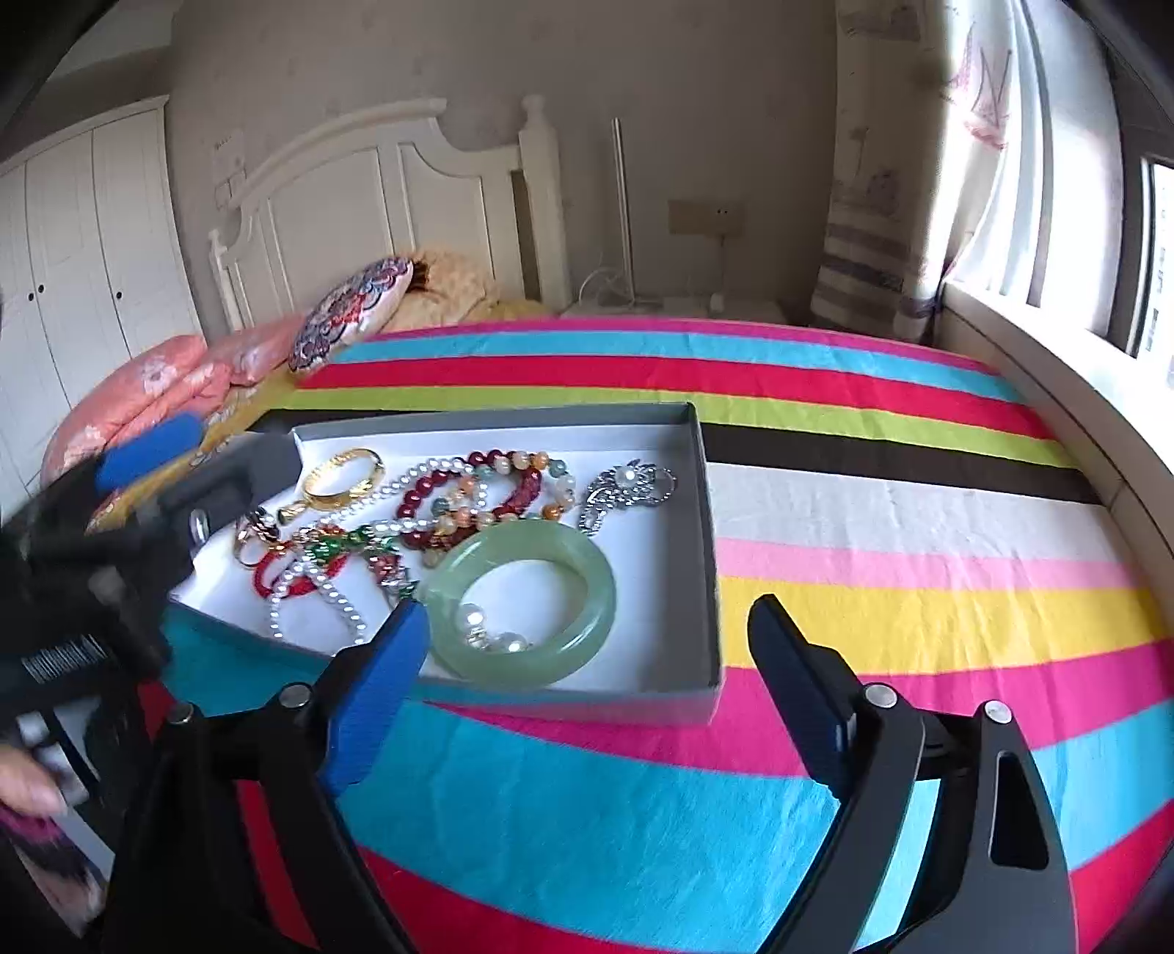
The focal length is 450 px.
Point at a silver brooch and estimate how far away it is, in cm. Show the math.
Position in the image: (633, 485)
Opposite edges: (579, 511), (670, 470)
Size in pixels = √((670 − 579)² + (511 − 470)²) = 100 px
True size ≈ 5.4 cm
Depth = focal length × true size ÷ size in pixels = 450 × 5.4 ÷ 100 = 24.3 cm
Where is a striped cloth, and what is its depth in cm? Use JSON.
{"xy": [886, 488], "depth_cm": 22.5}
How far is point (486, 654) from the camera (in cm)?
15.0
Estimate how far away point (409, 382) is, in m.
0.405
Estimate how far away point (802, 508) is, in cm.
22.1
